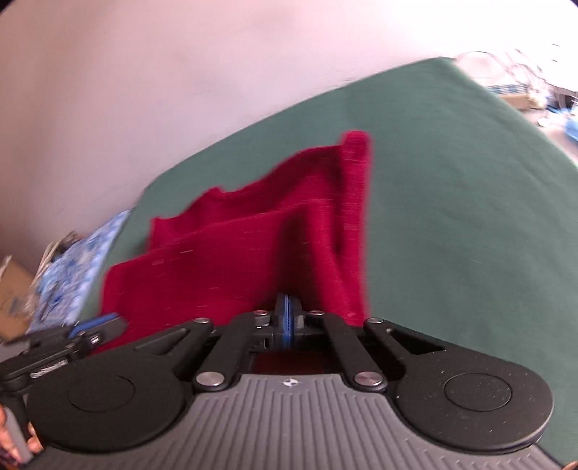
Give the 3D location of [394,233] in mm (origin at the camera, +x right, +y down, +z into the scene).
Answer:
(81, -4, 206)

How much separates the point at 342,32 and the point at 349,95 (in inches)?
5.30

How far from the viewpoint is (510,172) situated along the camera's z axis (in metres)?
0.181

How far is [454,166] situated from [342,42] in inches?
14.02

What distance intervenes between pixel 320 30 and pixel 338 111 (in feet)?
0.602

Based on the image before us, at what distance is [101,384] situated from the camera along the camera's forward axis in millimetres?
44

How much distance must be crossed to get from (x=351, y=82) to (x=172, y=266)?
1.538 feet

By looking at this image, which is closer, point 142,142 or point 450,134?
point 450,134

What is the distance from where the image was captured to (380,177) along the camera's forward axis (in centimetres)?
25.3

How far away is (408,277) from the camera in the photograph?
6.97 inches

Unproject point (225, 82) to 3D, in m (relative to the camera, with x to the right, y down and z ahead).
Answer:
(-0.140, -0.320, 0.476)

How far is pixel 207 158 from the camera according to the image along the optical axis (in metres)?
0.531

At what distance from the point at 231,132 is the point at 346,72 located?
0.927ft

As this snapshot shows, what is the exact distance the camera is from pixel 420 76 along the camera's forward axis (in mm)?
360

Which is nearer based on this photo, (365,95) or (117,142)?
(365,95)

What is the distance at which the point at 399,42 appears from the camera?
38.2 cm

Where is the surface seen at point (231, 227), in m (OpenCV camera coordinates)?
(-0.046, -0.008, 0.198)

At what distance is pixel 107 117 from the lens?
0.515 meters

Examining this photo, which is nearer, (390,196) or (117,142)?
(390,196)

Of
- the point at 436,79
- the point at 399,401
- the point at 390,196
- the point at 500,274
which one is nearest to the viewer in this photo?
the point at 399,401

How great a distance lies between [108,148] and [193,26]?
1.334 ft

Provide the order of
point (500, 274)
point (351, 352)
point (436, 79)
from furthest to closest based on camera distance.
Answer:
point (436, 79)
point (500, 274)
point (351, 352)

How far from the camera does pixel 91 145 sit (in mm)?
568
